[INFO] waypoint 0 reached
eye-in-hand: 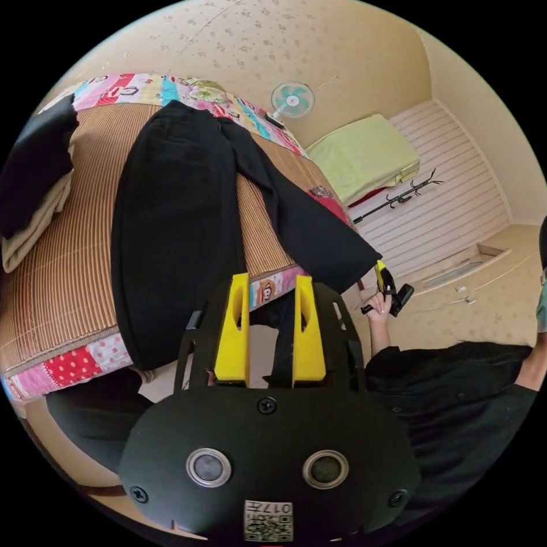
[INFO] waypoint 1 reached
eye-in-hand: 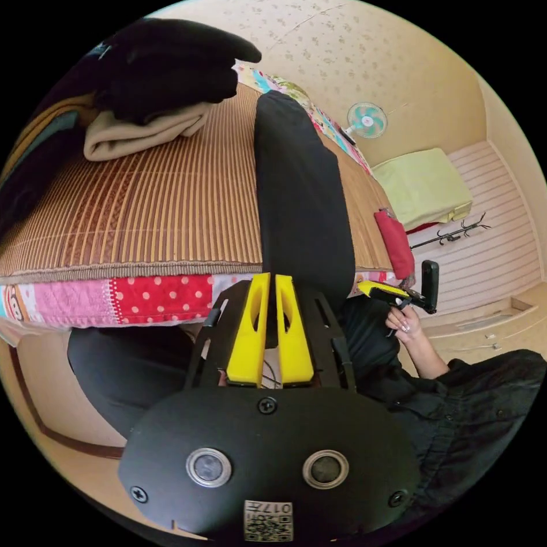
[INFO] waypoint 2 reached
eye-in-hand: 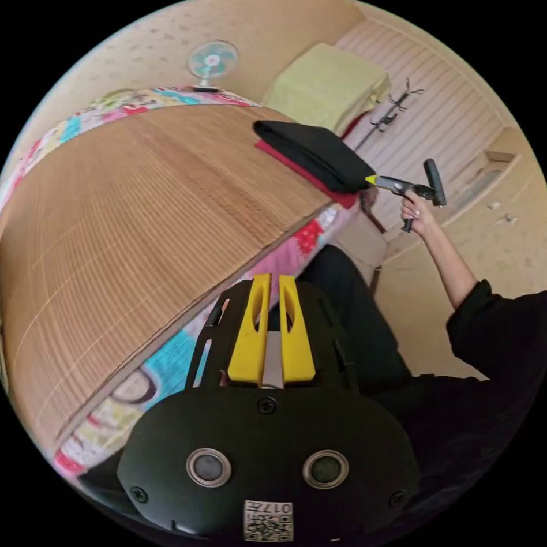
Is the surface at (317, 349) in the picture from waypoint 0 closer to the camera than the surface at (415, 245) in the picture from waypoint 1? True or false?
true
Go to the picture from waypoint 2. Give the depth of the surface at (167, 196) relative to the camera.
16.2 cm
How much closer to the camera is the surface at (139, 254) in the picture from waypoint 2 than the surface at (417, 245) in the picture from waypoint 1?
146.4 cm
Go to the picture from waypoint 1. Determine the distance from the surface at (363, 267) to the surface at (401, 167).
206.5 cm
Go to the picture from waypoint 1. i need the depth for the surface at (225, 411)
4.2 cm
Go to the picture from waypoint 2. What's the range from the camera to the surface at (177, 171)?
18.7 cm
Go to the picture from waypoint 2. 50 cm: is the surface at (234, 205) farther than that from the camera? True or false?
false
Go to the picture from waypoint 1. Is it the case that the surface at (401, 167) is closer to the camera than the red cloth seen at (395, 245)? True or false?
false
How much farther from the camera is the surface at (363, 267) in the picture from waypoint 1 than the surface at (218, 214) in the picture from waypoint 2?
19.7 cm
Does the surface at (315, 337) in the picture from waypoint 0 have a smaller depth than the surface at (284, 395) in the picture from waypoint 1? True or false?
false
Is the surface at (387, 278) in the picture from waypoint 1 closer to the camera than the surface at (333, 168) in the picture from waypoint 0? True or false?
true
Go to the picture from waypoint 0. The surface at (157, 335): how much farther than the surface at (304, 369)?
12.3 cm
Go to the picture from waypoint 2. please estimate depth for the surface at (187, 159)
20.8 cm
